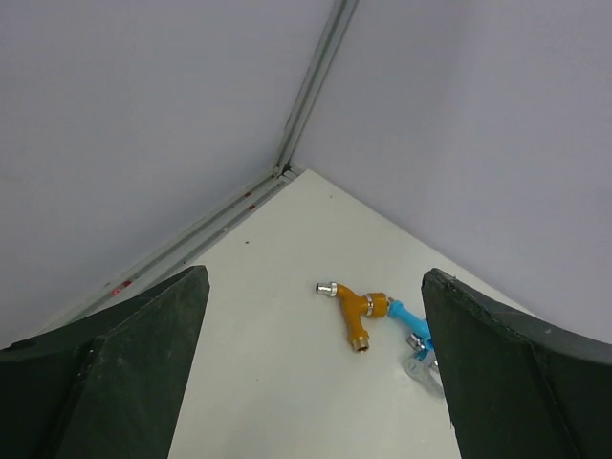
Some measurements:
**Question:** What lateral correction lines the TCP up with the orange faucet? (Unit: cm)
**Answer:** right by 8.9

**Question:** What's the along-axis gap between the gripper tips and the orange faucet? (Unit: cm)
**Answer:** 18.8

